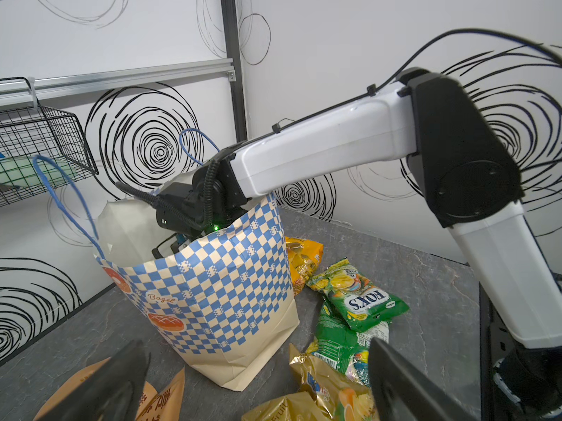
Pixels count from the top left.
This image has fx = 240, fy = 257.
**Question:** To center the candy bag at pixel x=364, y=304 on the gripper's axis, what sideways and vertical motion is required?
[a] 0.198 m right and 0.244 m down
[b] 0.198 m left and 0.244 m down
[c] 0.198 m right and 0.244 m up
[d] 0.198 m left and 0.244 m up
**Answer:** a

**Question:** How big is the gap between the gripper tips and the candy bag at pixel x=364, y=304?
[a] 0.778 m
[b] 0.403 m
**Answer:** b

